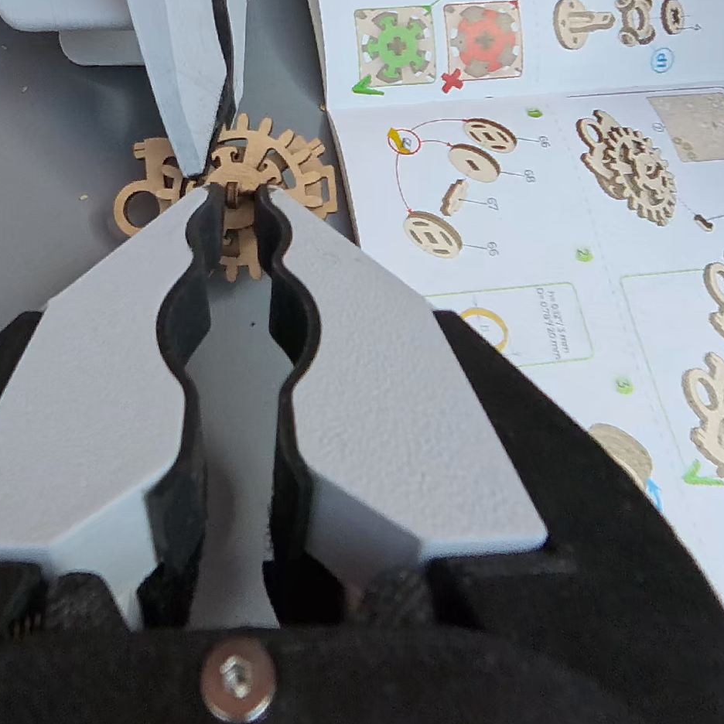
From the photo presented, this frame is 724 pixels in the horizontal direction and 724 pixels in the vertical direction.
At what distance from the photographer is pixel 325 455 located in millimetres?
77

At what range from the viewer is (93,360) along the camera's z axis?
8.2 centimetres

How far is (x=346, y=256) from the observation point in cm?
10.8

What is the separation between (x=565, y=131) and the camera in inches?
7.98

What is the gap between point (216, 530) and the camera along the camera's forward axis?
0.155 meters

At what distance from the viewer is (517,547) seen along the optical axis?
73 millimetres

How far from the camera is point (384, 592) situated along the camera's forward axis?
0.216 feet

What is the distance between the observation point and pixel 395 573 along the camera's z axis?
0.221 ft
